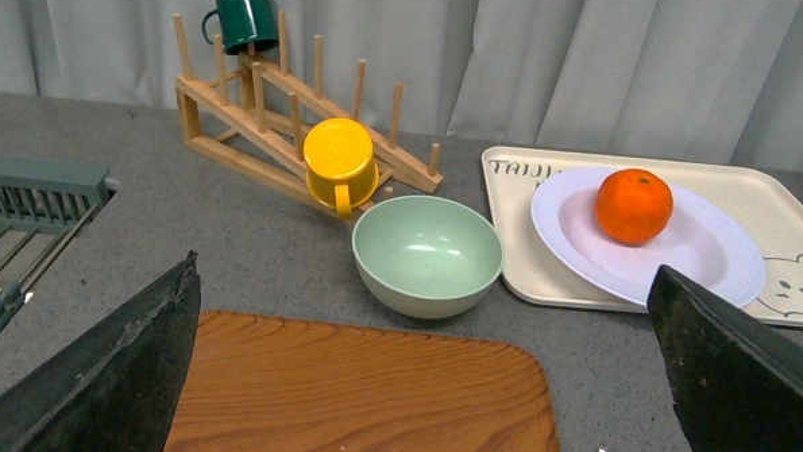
(1) Project the fingertip-to-wooden board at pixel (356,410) vector onto the approach axis: how long is it in cm? No need to be exact. Use a full sentence.
Solution: The approach-axis offset between the TCP and the wooden board is 18 cm.
(2) Project the fingertip-to-pale green bowl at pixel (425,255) vector onto the approach axis: how long is it in cm? No need to be exact. Use a full sentence.
Solution: The approach-axis offset between the TCP and the pale green bowl is 35 cm.
(3) what correction lines the end effector up with the wooden board? horizontal and vertical
Report lengths in cm. No need to be exact. Use a full sentence.
Solution: Aiming the tool tip at the wooden board without moving forward requires 2 cm to the left and 28 cm down.
